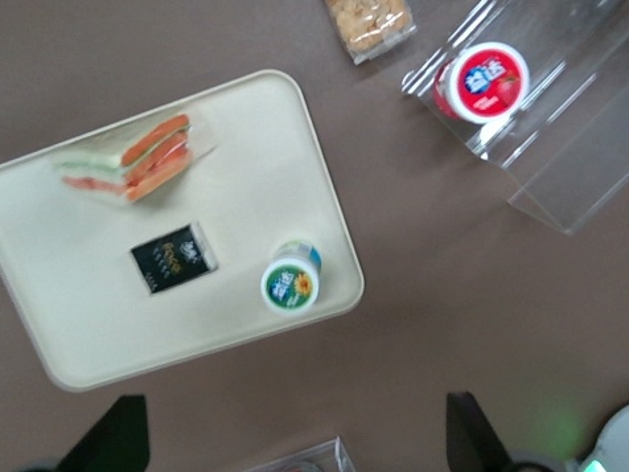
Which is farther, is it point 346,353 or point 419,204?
point 346,353

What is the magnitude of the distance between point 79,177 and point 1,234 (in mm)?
147

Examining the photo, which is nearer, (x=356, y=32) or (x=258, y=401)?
(x=356, y=32)

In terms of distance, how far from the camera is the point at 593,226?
52.5cm

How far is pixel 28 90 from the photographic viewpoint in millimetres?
533

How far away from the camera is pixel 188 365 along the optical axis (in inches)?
23.36

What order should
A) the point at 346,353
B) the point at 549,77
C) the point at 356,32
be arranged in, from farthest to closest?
the point at 346,353 → the point at 549,77 → the point at 356,32

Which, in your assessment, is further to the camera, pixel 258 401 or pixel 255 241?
pixel 258 401

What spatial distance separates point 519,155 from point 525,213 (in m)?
0.062

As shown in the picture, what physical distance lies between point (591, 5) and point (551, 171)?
16.3 centimetres

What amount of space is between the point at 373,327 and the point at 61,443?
40.5 centimetres

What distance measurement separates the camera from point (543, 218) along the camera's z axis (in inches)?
20.62

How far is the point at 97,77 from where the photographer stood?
1.724ft

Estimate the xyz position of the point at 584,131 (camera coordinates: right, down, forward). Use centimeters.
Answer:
(27.5, -10.6, 50.2)

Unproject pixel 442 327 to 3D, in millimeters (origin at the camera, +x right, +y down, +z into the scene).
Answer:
(141, 101, 562)

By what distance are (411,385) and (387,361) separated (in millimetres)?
40

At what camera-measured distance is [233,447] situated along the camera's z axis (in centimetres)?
61.4

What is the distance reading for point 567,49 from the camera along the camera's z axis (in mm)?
484

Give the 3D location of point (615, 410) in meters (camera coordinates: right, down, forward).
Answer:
(0.344, 0.200, 0.571)

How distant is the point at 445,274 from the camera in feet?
1.798

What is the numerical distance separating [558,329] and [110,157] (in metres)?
0.490

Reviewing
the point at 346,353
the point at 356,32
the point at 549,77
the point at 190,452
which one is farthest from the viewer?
the point at 190,452

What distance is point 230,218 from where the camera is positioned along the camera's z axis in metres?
0.549
